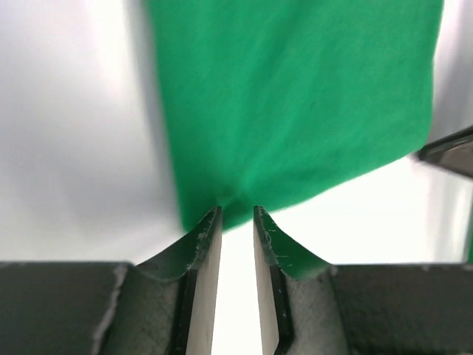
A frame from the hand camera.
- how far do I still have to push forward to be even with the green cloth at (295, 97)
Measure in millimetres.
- 46 millimetres
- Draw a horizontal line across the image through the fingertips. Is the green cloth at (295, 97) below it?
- No
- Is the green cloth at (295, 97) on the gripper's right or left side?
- Right
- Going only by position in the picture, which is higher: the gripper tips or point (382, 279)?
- The gripper tips
